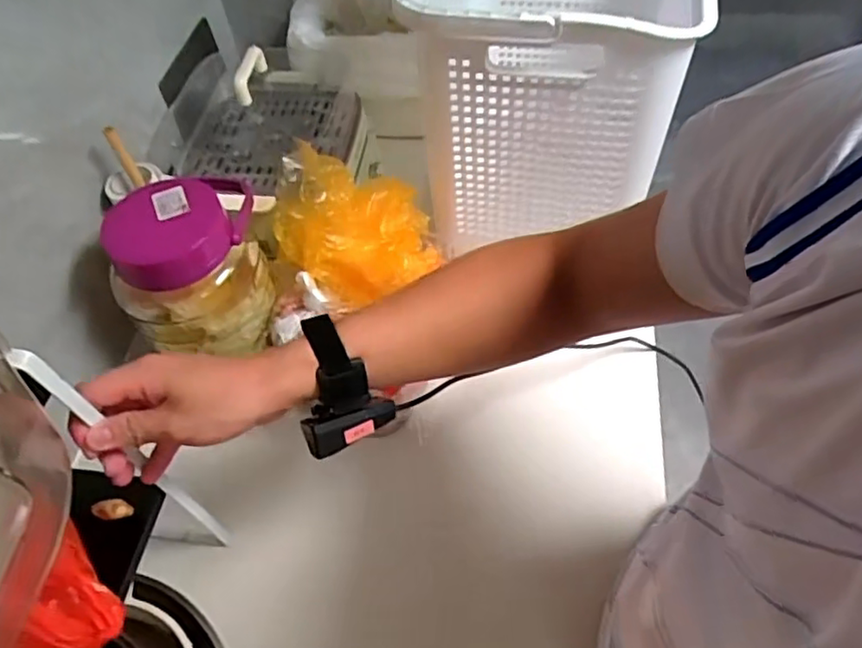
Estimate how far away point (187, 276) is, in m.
0.614
